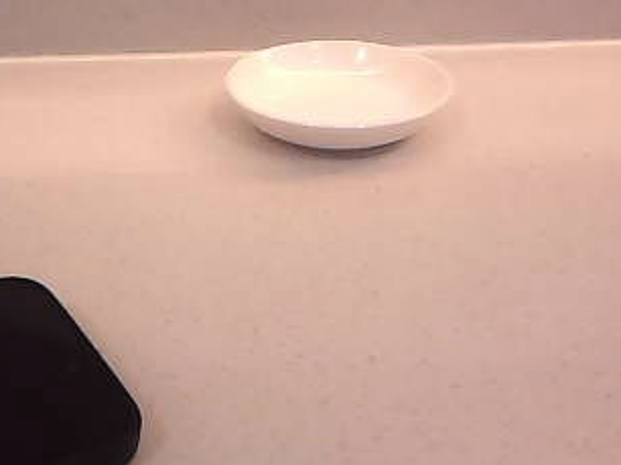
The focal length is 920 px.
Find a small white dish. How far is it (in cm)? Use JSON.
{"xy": [315, 94], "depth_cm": 44.4}
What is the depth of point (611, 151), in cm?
40.1
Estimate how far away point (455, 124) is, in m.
0.428
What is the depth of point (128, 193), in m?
0.378
